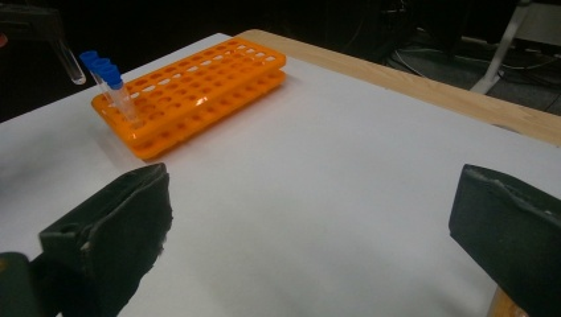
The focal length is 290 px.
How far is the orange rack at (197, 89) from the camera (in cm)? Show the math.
True span ~ 24.0 cm
Edge pixels: (114, 131), (285, 57)
Span in the image = sqrt((285 - 114)**2 + (131 - 57)**2) = 186 px
Distance from the camera = focal length * true span / span in the image = 290 * 24.0 / 186 = 37.4 cm
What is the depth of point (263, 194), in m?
0.293
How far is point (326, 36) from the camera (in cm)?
155.2
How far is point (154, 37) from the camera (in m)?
1.070
